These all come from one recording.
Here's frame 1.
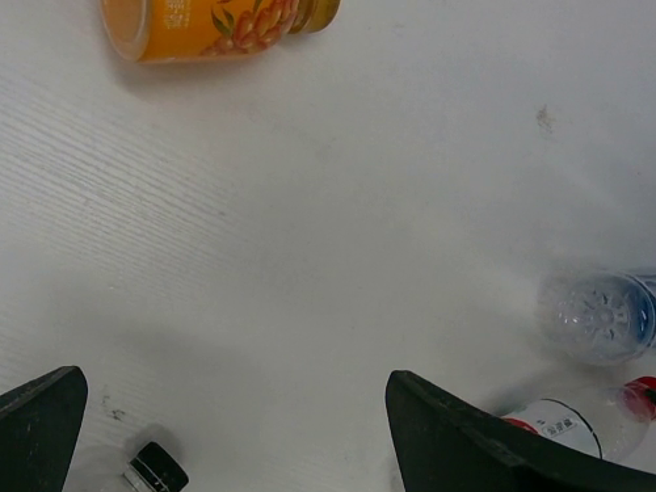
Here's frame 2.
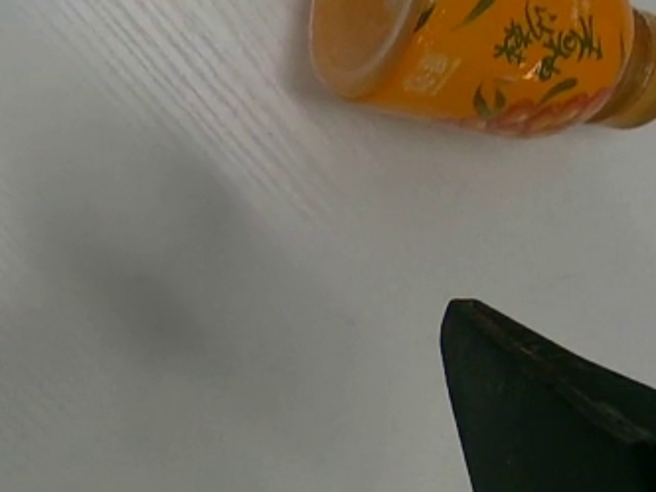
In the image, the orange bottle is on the right.
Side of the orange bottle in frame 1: left.
